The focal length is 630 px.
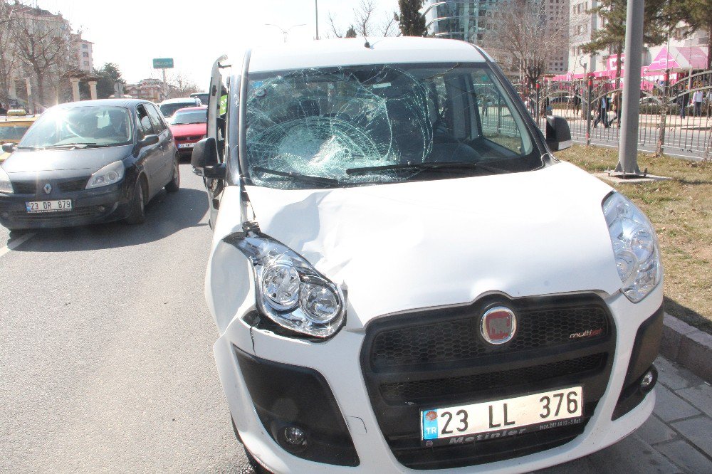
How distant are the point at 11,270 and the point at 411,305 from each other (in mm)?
5640

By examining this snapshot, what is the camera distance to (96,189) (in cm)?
754

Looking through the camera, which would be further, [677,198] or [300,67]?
[677,198]

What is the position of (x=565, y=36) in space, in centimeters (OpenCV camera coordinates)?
(1497, -1431, 4503)

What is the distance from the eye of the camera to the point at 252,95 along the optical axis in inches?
138

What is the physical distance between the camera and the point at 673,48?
1950 inches

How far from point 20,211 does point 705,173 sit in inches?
349

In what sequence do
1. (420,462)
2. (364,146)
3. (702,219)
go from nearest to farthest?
(420,462)
(364,146)
(702,219)

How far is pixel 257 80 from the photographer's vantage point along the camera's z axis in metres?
3.55

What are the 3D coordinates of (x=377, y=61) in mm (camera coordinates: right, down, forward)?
(122, -1022, 3674)

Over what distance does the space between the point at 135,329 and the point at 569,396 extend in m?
3.37

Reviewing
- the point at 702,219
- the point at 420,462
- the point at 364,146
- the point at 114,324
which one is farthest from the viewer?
the point at 702,219

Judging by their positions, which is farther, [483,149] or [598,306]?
[483,149]

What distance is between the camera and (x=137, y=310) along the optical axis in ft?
16.5

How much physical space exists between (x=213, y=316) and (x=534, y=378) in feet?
4.23

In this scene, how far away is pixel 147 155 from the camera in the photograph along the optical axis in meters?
8.82

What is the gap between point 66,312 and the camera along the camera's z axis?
16.6 feet

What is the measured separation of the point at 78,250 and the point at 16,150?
86.0 inches

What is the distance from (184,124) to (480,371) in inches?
612

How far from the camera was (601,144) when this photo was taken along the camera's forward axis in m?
13.9

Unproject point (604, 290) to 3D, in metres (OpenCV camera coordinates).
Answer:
(0.88, 0.19, 2.23)

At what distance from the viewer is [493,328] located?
2.13 m

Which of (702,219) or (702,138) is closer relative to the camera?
(702,219)
